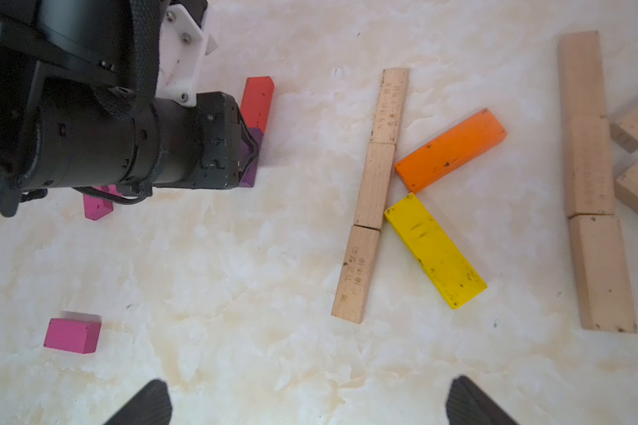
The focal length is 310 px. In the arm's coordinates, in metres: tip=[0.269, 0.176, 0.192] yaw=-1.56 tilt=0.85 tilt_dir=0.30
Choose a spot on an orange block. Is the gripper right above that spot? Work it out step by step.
Orange block: pixel (450, 148)
Where the gripper would land: (370, 361)
Gap right in the picture: about 0.081 m
Gap up in the picture: about 0.162 m
Picture right, in the arm's axes = (cos(yaw), sin(yaw)) = (cos(-1.56), sin(-1.56)) = (0.011, -1.000)
Picture up, in the arm's axes = (-sin(yaw), cos(yaw)) = (1.000, 0.011)
Move = gap right * picture right + gap up * picture up = 0.081 * (0.011, -1.000) + 0.162 * (1.000, 0.011) = (0.163, -0.079) m
Goal = tip + move = (0.269, 0.176) + (0.163, -0.079) = (0.432, 0.097) m
Length of the move = sqrt(0.163^2 + (-0.079)^2) = 0.181 m
Lined up (within 0.02 m)? 0.181 >= 0.02, so no
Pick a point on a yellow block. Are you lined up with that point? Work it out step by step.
Yellow block: pixel (433, 250)
Where the gripper would land: (370, 361)
Gap right in the picture: about 0.058 m
Gap up in the picture: about 0.079 m
Picture right, in the arm's axes = (cos(yaw), sin(yaw)) = (cos(-1.56), sin(-1.56)) = (0.011, -1.000)
Picture up, in the arm's axes = (-sin(yaw), cos(yaw)) = (1.000, 0.011)
Move = gap right * picture right + gap up * picture up = 0.058 * (0.011, -1.000) + 0.079 * (1.000, 0.011) = (0.080, -0.057) m
Goal = tip + move = (0.269, 0.176) + (0.080, -0.057) = (0.349, 0.119) m
Length of the move = sqrt(0.080^2 + (-0.057)^2) = 0.098 m
Lined up (within 0.02 m)? 0.098 >= 0.02, so no
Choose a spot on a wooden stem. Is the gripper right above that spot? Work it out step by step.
Wooden stem: pixel (370, 182)
Where the gripper would land: (370, 361)
Gap right in the picture: about 0.012 m
Gap up in the picture: about 0.141 m
Picture right, in the arm's axes = (cos(yaw), sin(yaw)) = (cos(-1.56), sin(-1.56)) = (0.011, -1.000)
Picture up, in the arm's axes = (-sin(yaw), cos(yaw)) = (1.000, 0.011)
Move = gap right * picture right + gap up * picture up = 0.012 * (0.011, -1.000) + 0.141 * (1.000, 0.011) = (0.141, -0.010) m
Goal = tip + move = (0.269, 0.176) + (0.141, -0.010) = (0.410, 0.166) m
Length of the move = sqrt(0.141^2 + (-0.010)^2) = 0.141 m
Lined up (within 0.02 m)? 0.141 >= 0.02, so no
